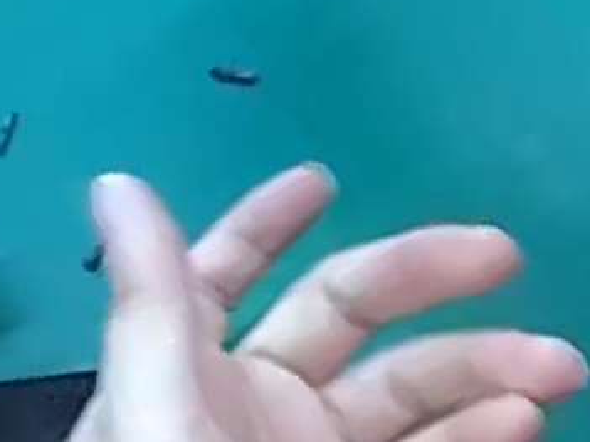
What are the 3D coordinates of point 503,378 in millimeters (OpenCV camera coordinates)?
(40, 30, 265)

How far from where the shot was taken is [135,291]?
0.26 m

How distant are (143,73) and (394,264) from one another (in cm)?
15.0

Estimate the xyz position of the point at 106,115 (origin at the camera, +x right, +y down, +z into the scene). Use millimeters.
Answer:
(-56, -32, 394)

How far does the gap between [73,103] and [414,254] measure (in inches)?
6.00

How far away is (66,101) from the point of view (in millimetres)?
390

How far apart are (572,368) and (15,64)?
0.20 metres

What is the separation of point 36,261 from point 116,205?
0.345ft

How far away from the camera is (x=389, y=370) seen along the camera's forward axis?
28.9 cm

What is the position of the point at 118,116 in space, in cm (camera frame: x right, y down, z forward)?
(-5.3, -3.1, 39.5)

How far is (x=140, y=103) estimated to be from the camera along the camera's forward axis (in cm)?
39.9

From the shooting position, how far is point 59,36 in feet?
1.30

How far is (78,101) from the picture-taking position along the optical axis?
0.39 metres

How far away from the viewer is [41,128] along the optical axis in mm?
384

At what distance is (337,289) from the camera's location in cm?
29.6

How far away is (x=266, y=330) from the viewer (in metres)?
0.30
